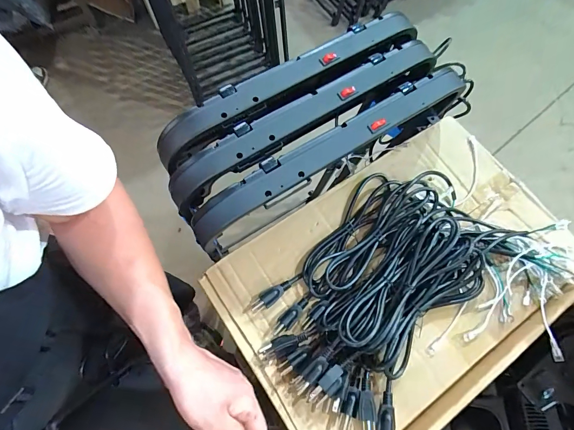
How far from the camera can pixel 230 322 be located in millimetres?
478

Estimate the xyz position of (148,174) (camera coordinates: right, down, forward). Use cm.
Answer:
(-64.0, -18.5, 150.5)

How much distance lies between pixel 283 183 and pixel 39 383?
0.37 m

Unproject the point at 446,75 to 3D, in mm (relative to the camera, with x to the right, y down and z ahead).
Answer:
(234, -204, 475)

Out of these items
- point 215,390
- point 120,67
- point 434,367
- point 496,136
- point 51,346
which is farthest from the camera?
point 120,67

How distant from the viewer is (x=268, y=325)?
48.9 centimetres

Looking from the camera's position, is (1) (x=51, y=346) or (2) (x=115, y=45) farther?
(2) (x=115, y=45)

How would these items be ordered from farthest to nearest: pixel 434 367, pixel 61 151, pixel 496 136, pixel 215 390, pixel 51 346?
pixel 496 136 → pixel 434 367 → pixel 51 346 → pixel 215 390 → pixel 61 151

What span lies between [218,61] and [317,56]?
1556 millimetres

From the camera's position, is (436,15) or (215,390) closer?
(215,390)

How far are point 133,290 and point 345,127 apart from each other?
13.38 inches

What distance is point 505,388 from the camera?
538mm

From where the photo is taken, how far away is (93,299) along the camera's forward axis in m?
0.51

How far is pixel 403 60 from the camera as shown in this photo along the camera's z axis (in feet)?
1.57

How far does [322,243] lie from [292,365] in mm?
187

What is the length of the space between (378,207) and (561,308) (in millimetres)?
294

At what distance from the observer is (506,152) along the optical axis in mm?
1585

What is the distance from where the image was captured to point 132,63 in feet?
6.06

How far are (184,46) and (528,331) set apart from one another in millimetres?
1665

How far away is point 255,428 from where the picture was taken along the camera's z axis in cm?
37.7

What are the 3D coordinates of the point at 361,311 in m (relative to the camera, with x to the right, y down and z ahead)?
(0.106, 0.137, 0.460)

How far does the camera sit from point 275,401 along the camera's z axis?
44.3cm

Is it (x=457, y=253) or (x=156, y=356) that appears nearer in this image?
(x=156, y=356)
